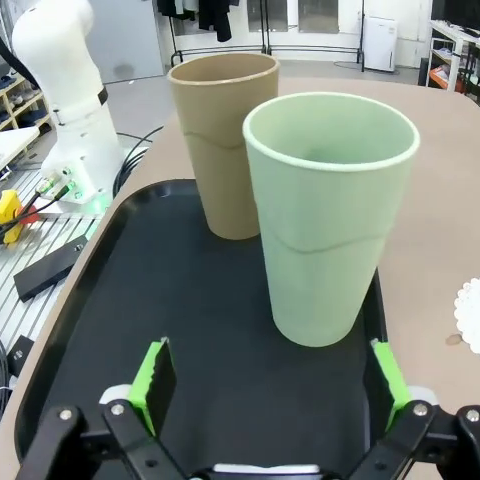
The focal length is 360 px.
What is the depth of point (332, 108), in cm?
19.5
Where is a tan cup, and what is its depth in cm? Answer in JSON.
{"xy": [216, 89], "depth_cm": 22.4}
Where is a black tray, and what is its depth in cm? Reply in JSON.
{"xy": [265, 400], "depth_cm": 22.9}
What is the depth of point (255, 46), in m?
3.571
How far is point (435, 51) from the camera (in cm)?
248.6
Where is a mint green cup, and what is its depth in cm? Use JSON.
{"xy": [319, 254], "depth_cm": 17.6}
